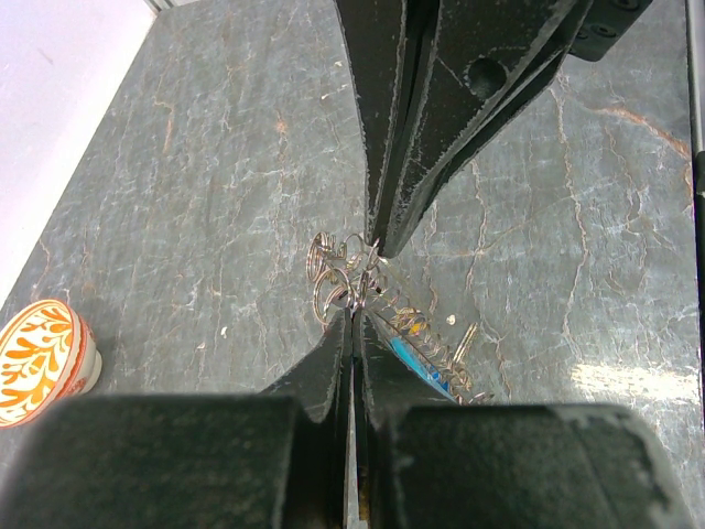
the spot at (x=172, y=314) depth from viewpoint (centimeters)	41.8
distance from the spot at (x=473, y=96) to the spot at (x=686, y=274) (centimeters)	26.5
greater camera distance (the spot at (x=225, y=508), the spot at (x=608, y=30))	spot at (x=608, y=30)
